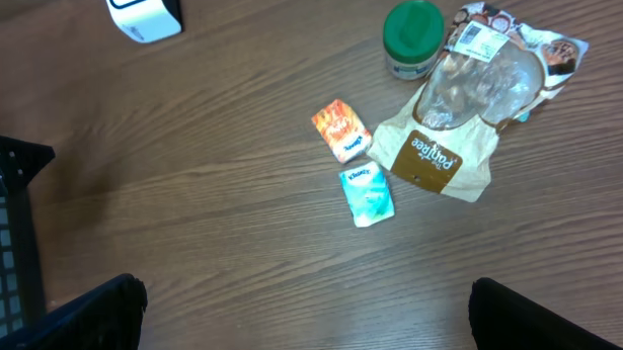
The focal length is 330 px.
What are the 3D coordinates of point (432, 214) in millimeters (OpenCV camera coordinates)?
(155, 51, 421)

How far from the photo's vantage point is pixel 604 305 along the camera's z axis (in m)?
0.369

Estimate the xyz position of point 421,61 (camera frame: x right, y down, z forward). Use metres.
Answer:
(0.126, -0.130, 0.371)

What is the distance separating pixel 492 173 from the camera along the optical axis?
15.98 inches

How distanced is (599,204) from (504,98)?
17.6 cm

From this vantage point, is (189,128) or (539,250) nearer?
(539,250)

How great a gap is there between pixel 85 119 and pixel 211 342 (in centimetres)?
43.6

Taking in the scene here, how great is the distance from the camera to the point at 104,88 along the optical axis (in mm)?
569

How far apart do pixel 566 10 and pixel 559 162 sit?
0.186 metres

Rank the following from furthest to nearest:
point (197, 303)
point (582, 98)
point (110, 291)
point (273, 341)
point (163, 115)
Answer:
point (163, 115) > point (197, 303) > point (273, 341) > point (582, 98) > point (110, 291)

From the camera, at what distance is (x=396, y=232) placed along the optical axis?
1.418 ft

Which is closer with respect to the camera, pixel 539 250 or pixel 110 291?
pixel 110 291

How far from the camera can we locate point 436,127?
0.386 meters

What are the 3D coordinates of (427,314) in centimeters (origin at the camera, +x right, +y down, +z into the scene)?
(14.8, 17.7, 41.6)

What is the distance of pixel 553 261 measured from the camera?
1.260ft

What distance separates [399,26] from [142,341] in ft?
1.933

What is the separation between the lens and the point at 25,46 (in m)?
0.623

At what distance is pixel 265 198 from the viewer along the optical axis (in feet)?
1.580

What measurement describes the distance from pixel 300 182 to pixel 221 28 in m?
0.277

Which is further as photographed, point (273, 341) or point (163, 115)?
point (163, 115)

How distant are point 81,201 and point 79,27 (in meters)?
0.316

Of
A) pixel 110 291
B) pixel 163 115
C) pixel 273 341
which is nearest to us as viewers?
pixel 110 291

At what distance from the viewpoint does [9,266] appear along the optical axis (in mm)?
532
